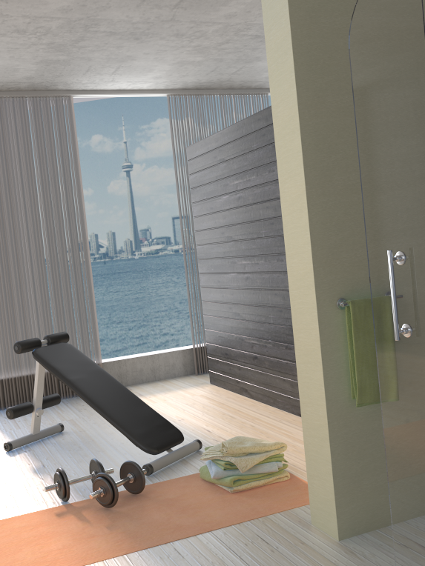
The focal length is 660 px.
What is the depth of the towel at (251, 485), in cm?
347.6
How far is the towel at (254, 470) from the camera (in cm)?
349.7
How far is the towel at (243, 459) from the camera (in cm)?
351.3
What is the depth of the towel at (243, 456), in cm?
348.6
